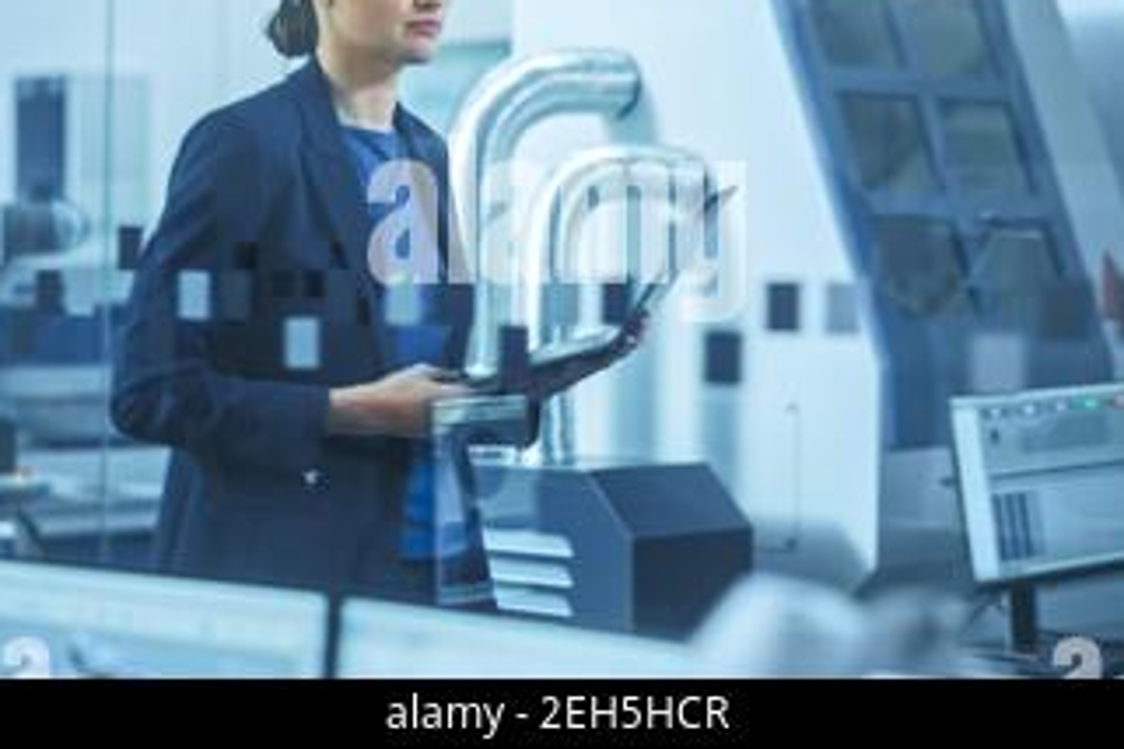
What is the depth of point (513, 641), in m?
1.366
